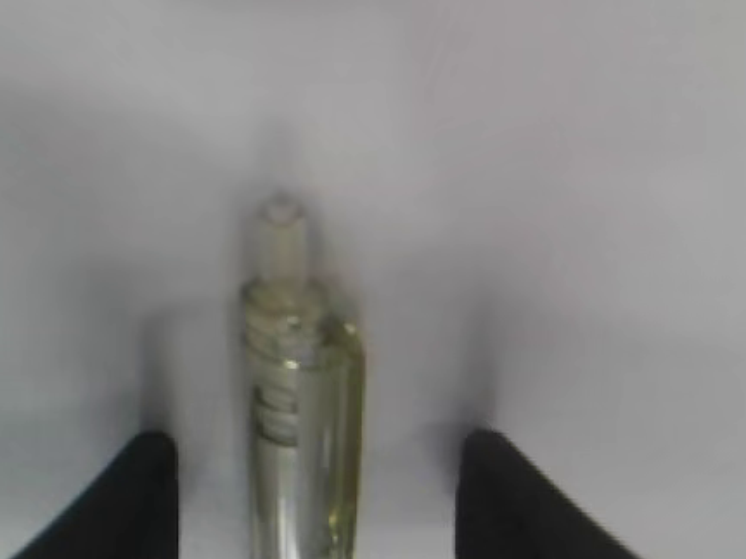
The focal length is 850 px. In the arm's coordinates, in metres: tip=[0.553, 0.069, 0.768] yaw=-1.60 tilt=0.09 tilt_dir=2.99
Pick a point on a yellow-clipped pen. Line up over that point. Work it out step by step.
Yellow-clipped pen: at (302, 404)
Spot straight below the gripper: (317, 495)
Offset right in the image ~ -0.003 m
Offset up in the image ~ 0.020 m
Image right, in the arm's axes = (cos(yaw), sin(yaw)) = (cos(-1.60), sin(-1.60)) = (-0.029, -1.000)
Image up, in the arm's axes = (-sin(yaw), cos(yaw)) = (1.000, -0.029)
Move = offset right * image right + offset up * image up = -0.003 * (-0.029, -1.000) + 0.020 * (1.000, -0.029) = (0.020, 0.002) m
Target = tip + move = (0.553, 0.069) + (0.020, 0.002) = (0.573, 0.071) m
Distance to move = sqrt(0.020**2 + 0.002**2) = 0.02010 m
Lined up to begin with (within 0.02 m)? 0.02010 >= 0.02, so no
